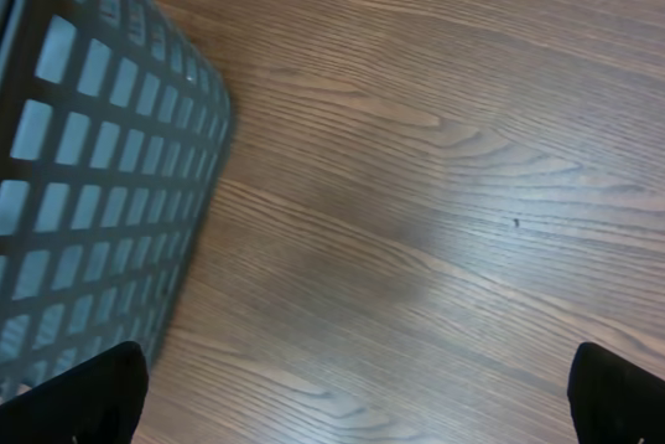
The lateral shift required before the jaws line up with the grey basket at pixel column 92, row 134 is fourteen centimetres to the left.
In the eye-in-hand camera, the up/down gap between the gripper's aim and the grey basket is two centimetres up.
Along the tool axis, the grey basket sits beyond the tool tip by fourteen centimetres.
